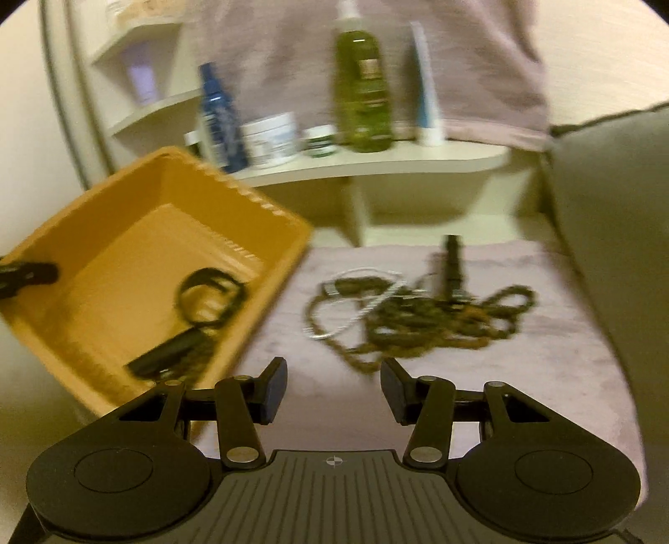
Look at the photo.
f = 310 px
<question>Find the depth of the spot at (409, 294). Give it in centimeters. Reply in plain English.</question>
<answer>Relative to the camera, the spot at (409, 294) sits at a depth of 24.5 cm.</answer>
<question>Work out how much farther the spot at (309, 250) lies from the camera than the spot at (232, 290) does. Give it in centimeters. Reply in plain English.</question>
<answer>In this image, the spot at (309, 250) is behind the spot at (232, 290) by roughly 6.9 cm.</answer>
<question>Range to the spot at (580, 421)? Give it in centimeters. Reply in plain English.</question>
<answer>The depth of the spot at (580, 421) is 13.8 cm.</answer>
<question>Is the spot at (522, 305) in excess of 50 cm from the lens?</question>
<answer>No.</answer>
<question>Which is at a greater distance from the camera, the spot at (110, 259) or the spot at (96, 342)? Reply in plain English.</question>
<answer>Of the spot at (110, 259) and the spot at (96, 342), the camera is farther from the spot at (110, 259).</answer>
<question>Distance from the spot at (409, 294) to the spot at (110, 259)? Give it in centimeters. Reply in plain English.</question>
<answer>The distance of the spot at (110, 259) from the spot at (409, 294) is about 29.2 cm.</answer>
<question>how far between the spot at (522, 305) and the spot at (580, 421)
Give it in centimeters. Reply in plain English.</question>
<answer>A string stretched from the spot at (522, 305) to the spot at (580, 421) would measure 10.9 cm.</answer>
